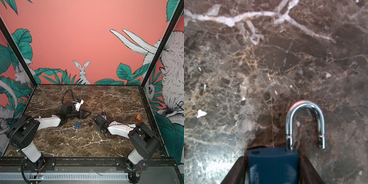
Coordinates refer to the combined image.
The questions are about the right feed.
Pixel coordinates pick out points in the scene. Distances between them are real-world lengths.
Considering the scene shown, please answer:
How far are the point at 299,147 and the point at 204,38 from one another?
0.118m

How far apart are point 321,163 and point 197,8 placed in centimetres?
16.2

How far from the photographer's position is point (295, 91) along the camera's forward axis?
0.323ft

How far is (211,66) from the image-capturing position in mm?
99

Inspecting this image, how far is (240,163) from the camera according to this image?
7.8 centimetres

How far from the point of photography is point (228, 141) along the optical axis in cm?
9.7

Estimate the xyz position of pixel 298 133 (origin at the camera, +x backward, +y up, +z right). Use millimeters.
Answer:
(-97, -33, 19)

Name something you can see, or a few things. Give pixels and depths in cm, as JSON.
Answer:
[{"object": "blue padlock", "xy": [272, 169], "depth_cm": 7.7}]

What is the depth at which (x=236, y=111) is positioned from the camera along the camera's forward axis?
0.098m

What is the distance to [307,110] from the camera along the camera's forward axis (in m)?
0.098

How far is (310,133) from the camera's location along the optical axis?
3.83 inches

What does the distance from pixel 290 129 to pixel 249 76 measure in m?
0.053

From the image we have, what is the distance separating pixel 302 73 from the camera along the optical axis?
9.9 cm

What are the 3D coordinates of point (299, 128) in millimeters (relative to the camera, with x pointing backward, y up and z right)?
(-97, -28, 20)

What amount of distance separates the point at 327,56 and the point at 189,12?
0.123 metres
